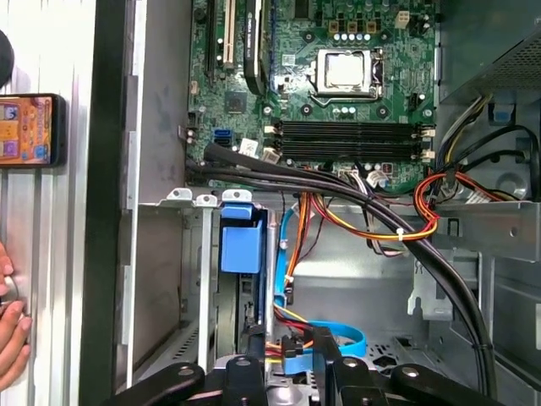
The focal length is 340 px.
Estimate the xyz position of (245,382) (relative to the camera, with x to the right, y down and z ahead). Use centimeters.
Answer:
(-0.7, 5.0, 9.4)

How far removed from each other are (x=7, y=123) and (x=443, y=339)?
1.618ft

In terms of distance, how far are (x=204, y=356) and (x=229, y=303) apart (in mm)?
35

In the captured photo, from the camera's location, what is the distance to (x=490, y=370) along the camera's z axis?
20.1 cm

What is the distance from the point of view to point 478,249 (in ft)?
0.80

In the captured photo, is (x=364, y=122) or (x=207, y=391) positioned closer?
(x=207, y=391)

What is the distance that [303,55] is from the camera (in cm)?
33.7

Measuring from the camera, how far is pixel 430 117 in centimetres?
32.6

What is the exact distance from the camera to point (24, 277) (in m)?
0.37

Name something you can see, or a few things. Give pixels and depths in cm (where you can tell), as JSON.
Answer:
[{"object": "blue data cable", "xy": [357, 348]}, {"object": "disk", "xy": [243, 245], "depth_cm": 19.4}, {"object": "phone", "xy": [30, 128], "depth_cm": 35.7}]

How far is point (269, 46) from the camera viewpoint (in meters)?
0.30

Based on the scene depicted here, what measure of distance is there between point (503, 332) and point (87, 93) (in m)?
0.47

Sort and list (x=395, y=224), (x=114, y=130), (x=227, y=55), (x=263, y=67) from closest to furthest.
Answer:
(x=114, y=130) → (x=395, y=224) → (x=263, y=67) → (x=227, y=55)

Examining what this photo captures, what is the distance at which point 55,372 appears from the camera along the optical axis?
36.5 centimetres

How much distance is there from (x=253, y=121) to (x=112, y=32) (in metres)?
0.17

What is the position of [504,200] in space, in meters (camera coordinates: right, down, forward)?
(0.225, -0.007, 0.318)

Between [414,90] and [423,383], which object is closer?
[423,383]

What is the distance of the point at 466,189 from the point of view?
310 millimetres
